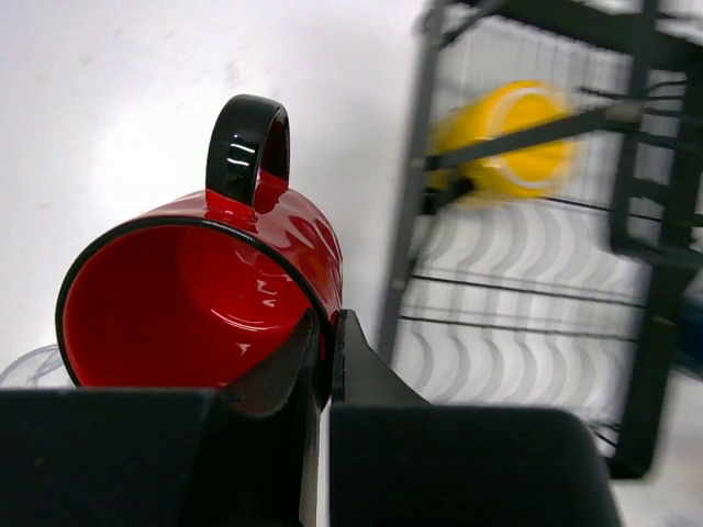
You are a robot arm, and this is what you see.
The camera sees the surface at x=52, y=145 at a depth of 323 millimetres.
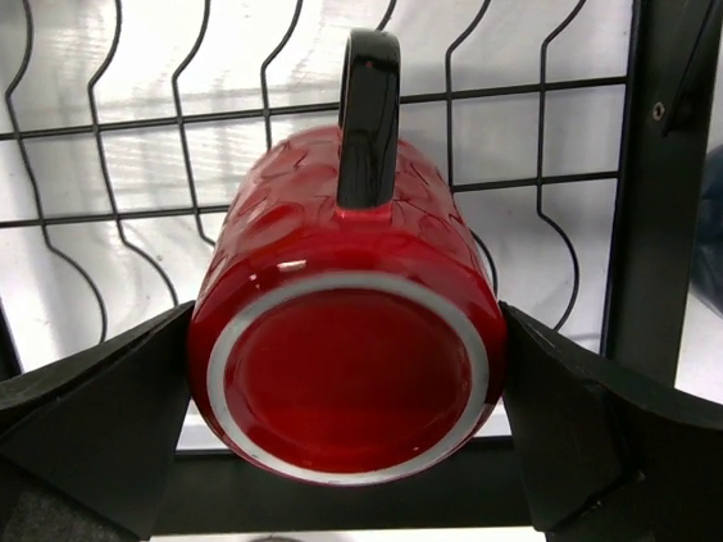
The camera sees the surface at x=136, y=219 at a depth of 234 millimetres.
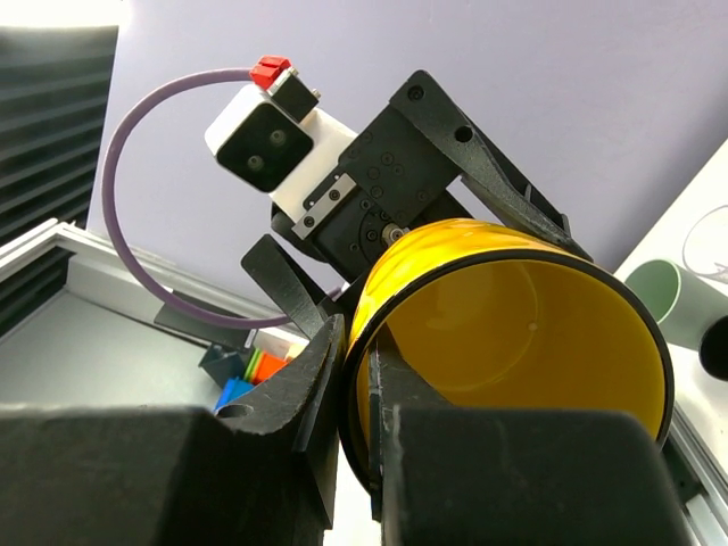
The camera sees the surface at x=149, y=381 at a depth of 2594 millimetres.
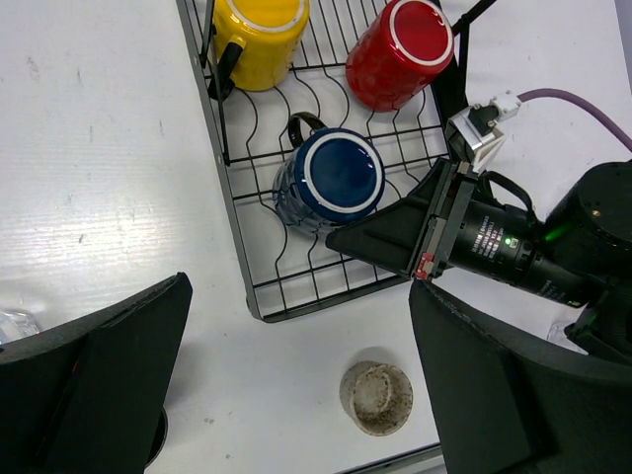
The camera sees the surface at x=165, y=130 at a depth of 394 millimetres.
